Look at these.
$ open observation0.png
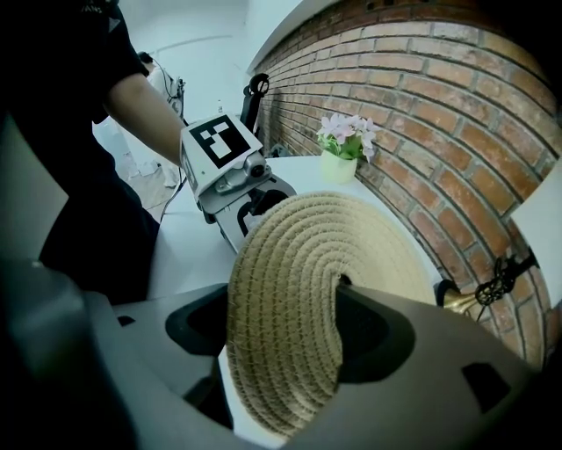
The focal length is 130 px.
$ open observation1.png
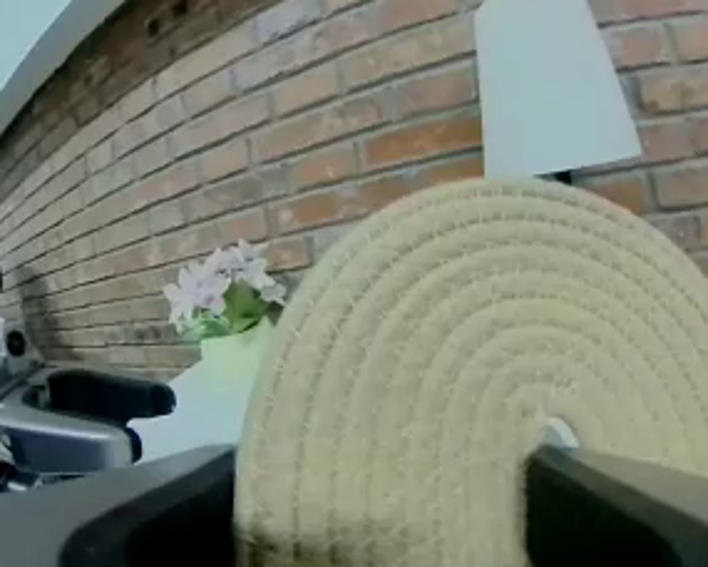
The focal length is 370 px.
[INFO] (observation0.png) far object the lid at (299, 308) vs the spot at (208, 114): the spot at (208, 114)
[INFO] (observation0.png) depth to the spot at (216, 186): 14 centimeters
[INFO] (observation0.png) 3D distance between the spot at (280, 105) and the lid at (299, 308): 130 centimeters
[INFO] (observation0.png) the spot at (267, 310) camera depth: 9 centimeters
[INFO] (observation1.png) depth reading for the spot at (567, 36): 26 centimeters
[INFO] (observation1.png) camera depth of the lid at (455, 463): 10 centimeters
